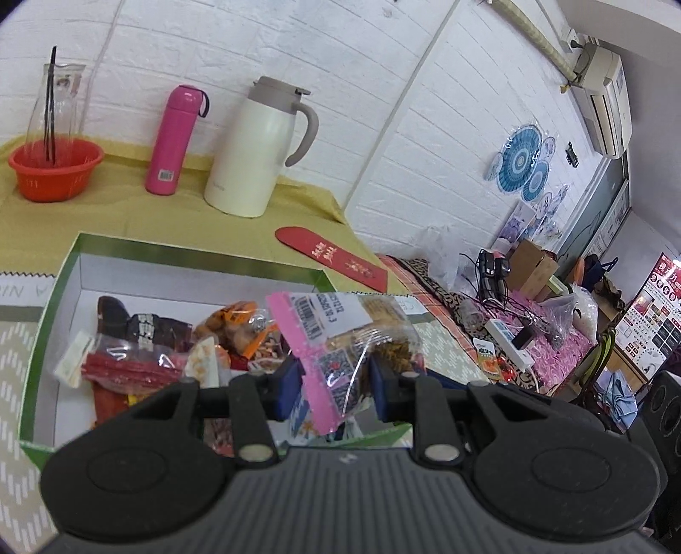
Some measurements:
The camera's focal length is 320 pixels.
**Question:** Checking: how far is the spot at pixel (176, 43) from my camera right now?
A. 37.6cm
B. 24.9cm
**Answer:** A

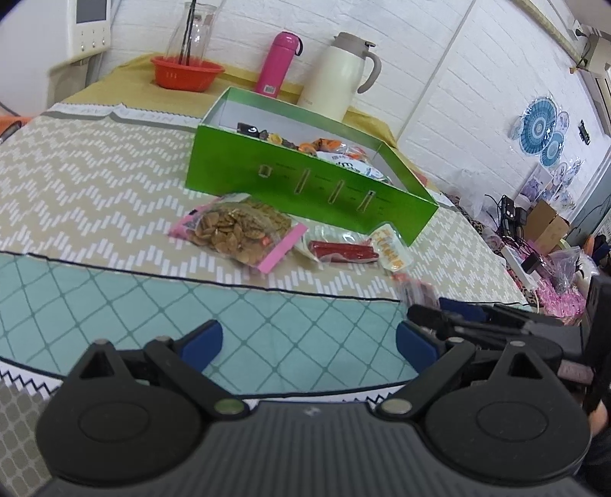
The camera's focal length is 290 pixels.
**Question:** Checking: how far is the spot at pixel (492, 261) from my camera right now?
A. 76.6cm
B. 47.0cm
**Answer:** B

